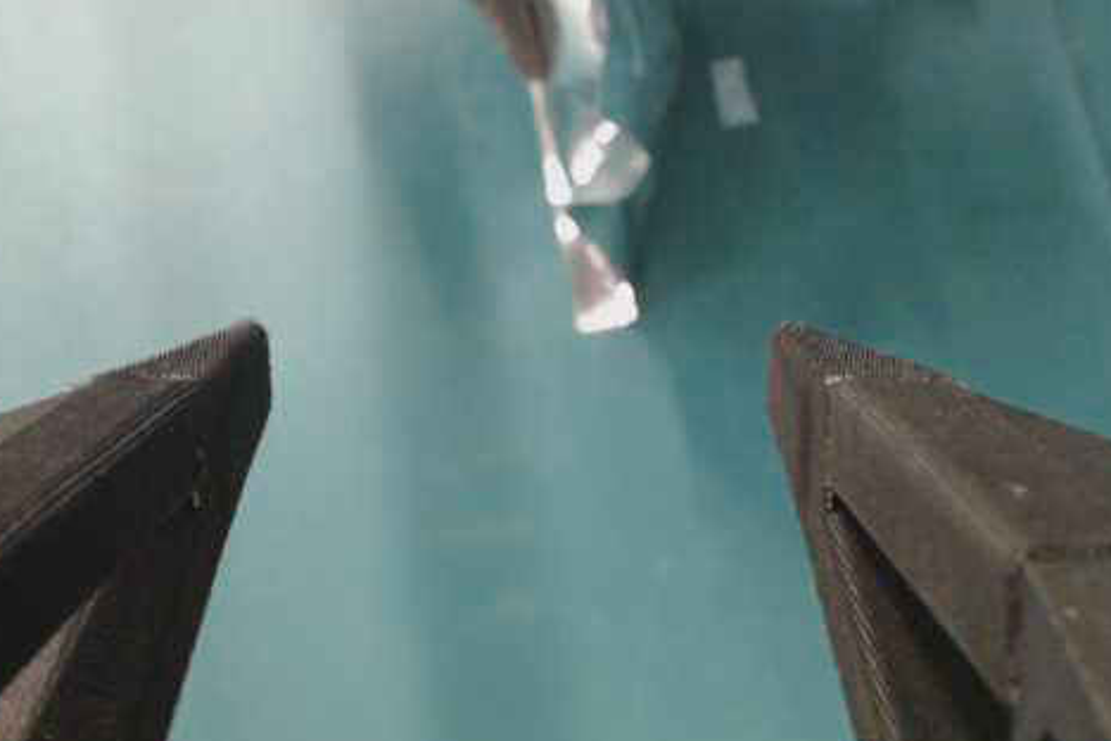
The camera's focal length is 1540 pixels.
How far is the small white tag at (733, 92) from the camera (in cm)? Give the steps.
Real size ≈ 2.0 cm
Opposite edges: (726, 55), (740, 127)
Size in the image = √((740 − 726)² + (127 − 55)²) = 73 px
Depth = focal length × real size ÷ size in the image = 1540 × 2.0 ÷ 73 = 42.2 cm
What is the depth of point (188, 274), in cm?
38.7
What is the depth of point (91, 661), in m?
0.124
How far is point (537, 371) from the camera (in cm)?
37.4
